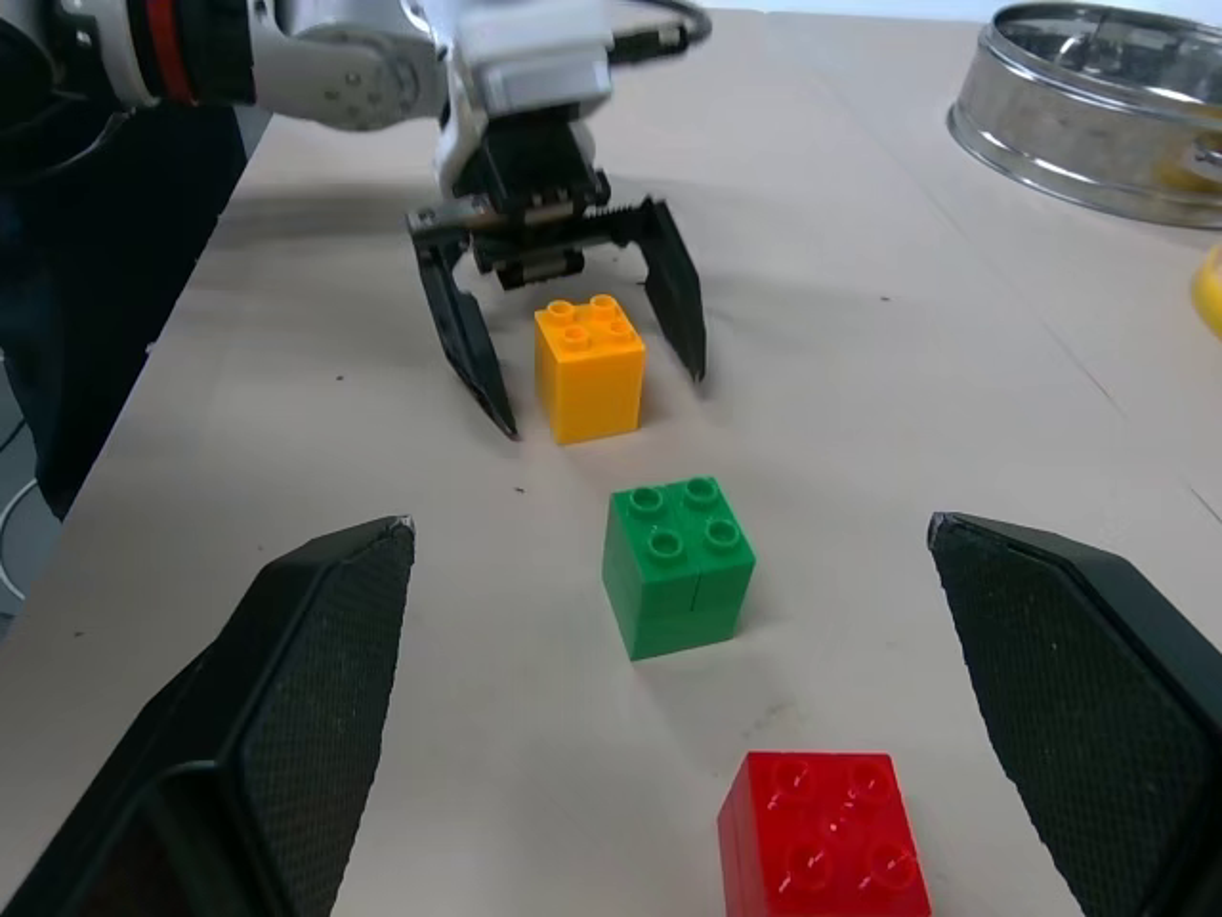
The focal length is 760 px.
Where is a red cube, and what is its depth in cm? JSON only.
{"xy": [821, 837], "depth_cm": 13.9}
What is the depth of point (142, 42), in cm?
27.5
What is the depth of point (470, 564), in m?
0.221
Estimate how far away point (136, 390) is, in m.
0.266
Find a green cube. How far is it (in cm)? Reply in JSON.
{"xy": [676, 564], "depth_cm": 18.3}
